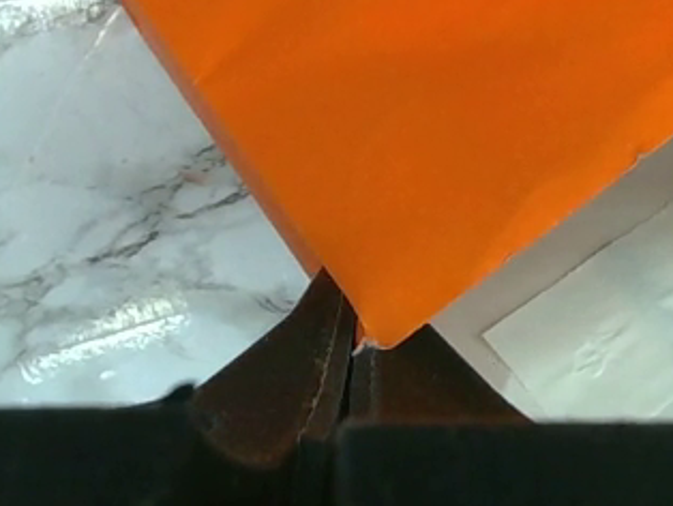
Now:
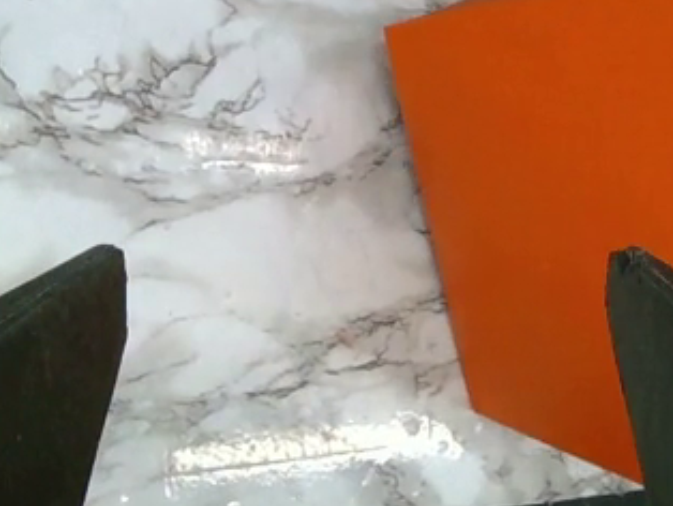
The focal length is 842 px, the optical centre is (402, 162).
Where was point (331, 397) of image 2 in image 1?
[191, 243]
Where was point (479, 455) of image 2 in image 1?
hidden
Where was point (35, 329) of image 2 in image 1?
on the gripper
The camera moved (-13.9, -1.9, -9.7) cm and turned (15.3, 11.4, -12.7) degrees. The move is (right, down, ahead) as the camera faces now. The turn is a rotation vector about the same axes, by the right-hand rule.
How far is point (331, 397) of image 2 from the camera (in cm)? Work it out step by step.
Same point in image 1: (191, 243)
Lens distortion: small
With the camera's turn undone = (191, 243) rotated by (-15.3, -11.4, 12.7) degrees = (-60, 419)
Shift in x = -60 − 331 = -391 px
Pixels from centre = -60 − 402 = -462 px
Depth = (focal length × move right − pixels from centre × move ahead) / shift = (842 × (-13.9) − (-462) × (-9.7)) / (-391) = (-11703.8 − 4481.4) / (-391) = -16185.2 / (-391) = 41.4 cm
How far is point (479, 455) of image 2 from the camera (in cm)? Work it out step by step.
Same point in image 1: hidden, so can't triangulate
Estimated depth ≈ 45.0 cm
